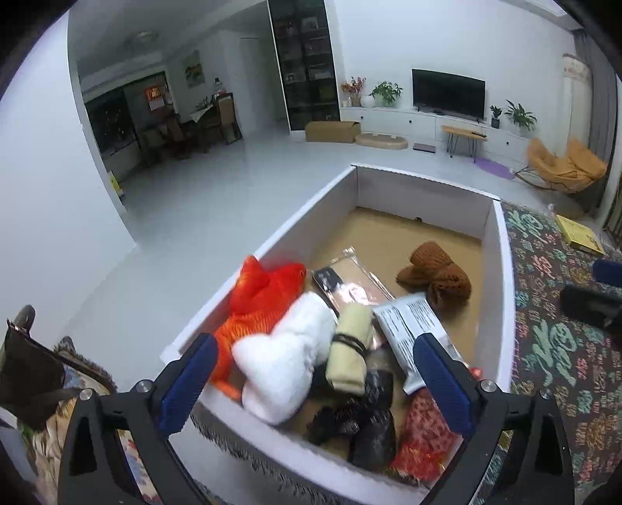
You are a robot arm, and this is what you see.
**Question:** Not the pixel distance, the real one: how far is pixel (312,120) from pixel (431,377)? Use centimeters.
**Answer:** 335.6 centimeters

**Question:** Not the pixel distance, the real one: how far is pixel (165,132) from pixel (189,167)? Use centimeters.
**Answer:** 142.5 centimeters

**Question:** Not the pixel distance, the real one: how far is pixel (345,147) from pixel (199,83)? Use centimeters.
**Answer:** 288.1 centimeters

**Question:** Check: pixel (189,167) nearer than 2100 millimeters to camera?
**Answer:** nope

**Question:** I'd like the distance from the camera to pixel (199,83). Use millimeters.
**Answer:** 2798 millimeters

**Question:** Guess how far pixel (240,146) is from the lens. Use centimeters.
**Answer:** 298.5 centimeters

